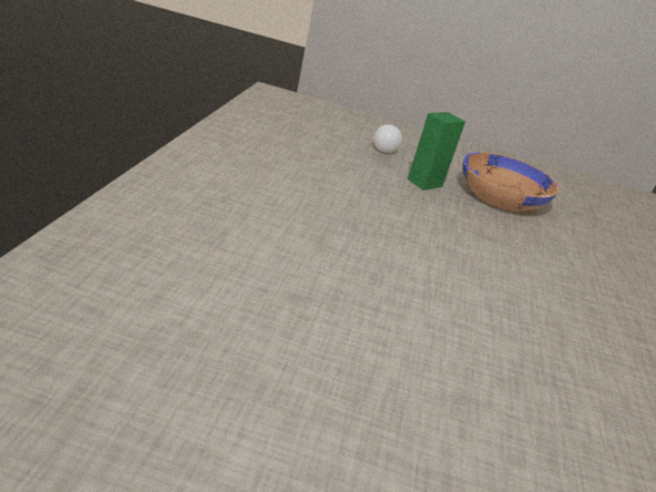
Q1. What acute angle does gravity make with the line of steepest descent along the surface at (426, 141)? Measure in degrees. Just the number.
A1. 0

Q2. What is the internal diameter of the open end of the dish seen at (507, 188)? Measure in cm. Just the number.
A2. 12.3

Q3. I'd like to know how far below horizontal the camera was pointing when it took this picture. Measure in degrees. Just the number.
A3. 31

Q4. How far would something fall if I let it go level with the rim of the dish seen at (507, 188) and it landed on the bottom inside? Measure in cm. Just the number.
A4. 3.1

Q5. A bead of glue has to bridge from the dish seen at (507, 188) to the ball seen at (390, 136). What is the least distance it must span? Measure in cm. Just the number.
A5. 9.4

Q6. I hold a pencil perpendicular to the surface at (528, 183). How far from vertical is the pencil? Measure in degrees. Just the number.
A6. 50

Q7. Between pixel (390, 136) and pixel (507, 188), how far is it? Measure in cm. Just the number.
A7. 17.8

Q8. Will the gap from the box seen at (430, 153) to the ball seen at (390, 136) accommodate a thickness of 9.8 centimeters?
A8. No

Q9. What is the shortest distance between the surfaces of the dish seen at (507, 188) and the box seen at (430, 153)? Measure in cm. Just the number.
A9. 2.0

